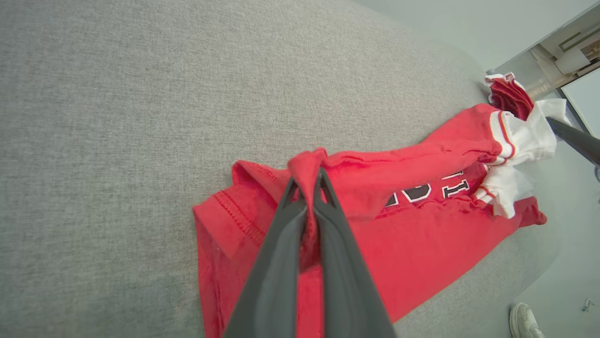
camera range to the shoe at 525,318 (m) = 0.67
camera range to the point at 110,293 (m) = 0.11
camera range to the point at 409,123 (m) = 0.26
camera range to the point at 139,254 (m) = 0.12
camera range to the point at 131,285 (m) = 0.11
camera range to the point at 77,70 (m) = 0.13
